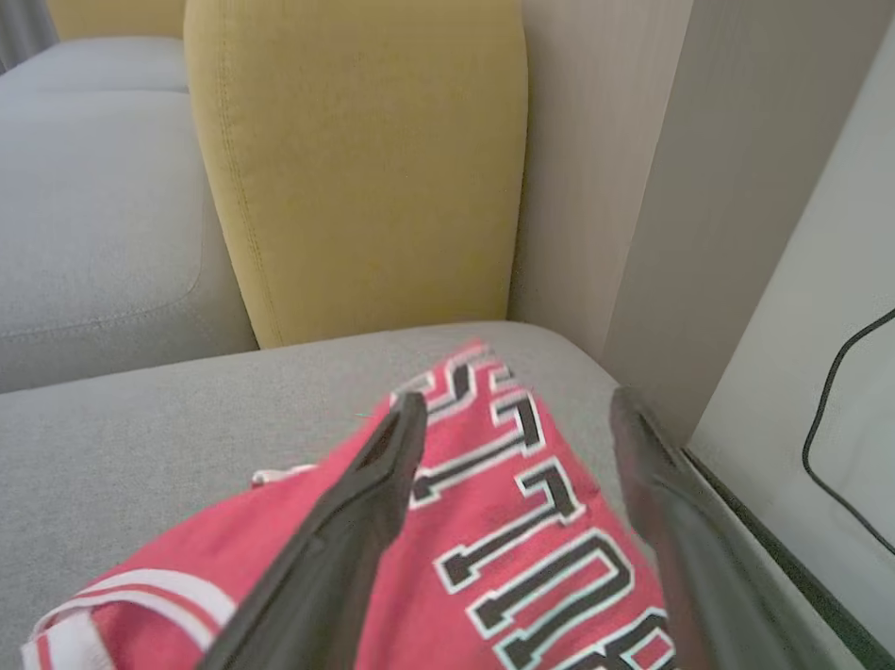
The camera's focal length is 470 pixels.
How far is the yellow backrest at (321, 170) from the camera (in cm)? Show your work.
Physical span ~ 30.0 cm
Endpoints: (207, 170), (523, 170)
Span in the image = 523 - 207 = 316 px
Distance from the camera = focal length * physical span / span in the image = 470 * 30.0 / 316 = 44.6 cm
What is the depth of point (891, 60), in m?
0.41
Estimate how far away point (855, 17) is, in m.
0.38
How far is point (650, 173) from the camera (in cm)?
38.6
